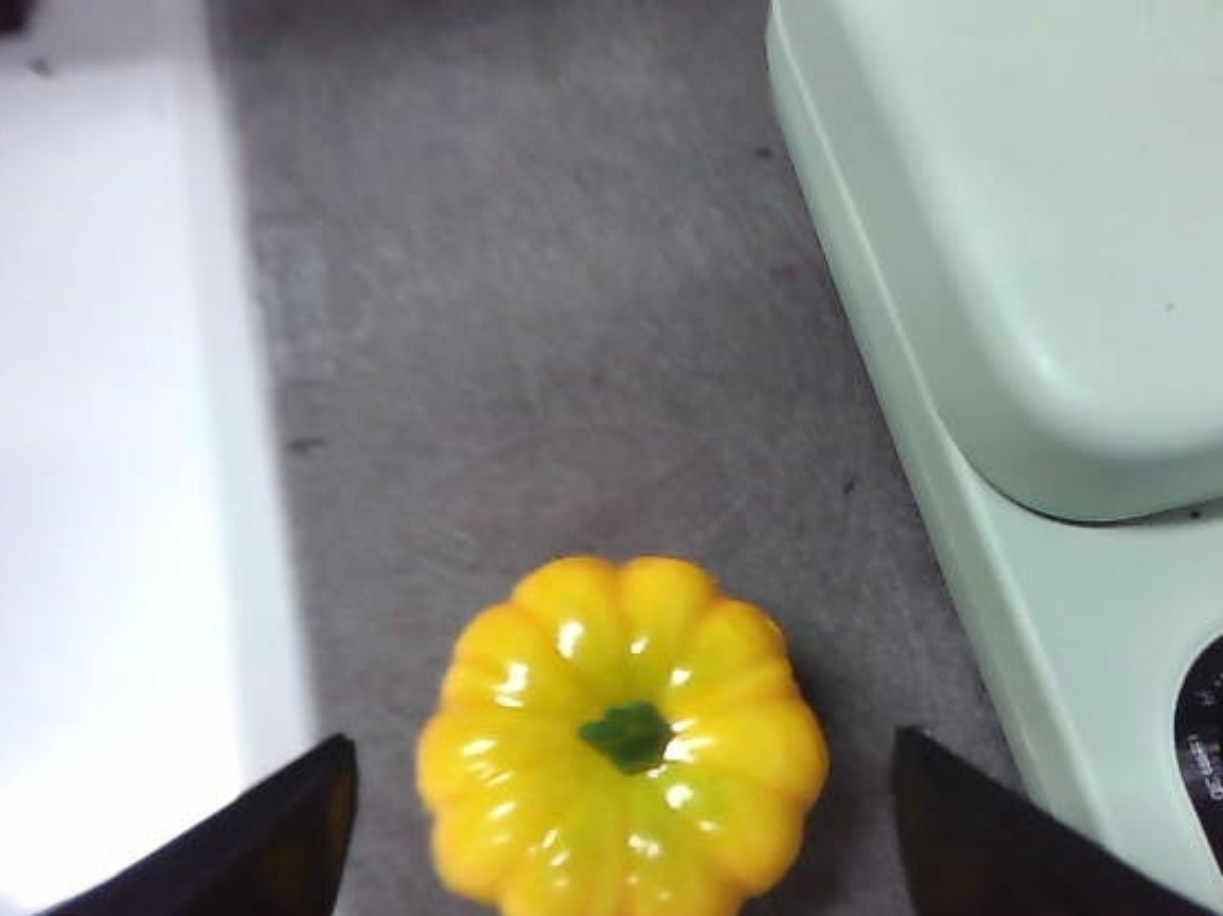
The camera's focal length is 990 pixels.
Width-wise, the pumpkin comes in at 75 mm.
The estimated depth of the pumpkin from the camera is 182 mm.
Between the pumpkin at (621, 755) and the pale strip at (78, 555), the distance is 158 mm.
